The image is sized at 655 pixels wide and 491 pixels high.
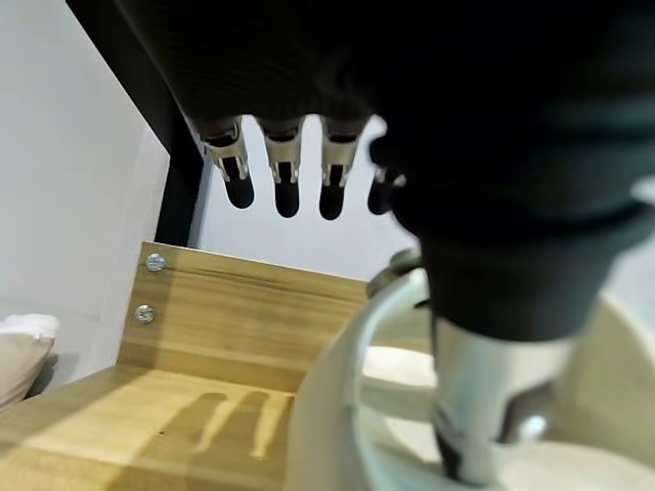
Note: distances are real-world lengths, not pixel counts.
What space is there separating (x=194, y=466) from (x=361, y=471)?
0.045 m

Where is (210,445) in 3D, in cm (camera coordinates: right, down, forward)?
(-3.7, 5.3, 9.4)

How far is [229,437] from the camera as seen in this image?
100mm

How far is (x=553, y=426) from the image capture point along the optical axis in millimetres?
103

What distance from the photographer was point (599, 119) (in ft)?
0.122

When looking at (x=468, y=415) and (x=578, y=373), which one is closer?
(x=468, y=415)

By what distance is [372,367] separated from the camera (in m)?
0.090

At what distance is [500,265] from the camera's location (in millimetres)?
51

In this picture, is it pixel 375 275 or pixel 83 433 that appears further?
pixel 375 275

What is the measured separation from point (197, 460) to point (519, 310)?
0.286ft

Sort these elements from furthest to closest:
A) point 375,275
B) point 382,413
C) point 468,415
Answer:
point 375,275
point 382,413
point 468,415

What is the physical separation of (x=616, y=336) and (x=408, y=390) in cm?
6.7

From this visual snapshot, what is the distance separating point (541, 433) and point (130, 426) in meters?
0.127

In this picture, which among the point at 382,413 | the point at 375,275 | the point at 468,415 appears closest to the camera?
the point at 468,415

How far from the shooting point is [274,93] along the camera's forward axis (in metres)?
0.055

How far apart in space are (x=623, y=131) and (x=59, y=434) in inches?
5.38

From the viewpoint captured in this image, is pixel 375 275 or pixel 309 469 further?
pixel 375 275

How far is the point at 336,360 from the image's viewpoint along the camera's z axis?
0.306 feet

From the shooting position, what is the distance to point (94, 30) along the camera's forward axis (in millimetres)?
96

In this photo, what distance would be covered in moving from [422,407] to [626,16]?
79 millimetres

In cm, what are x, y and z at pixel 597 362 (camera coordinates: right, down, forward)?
(7.4, 2.8, 9.0)

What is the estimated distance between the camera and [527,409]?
79mm

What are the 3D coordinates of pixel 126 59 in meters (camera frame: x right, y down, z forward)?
(-0.073, -0.071, 0.111)
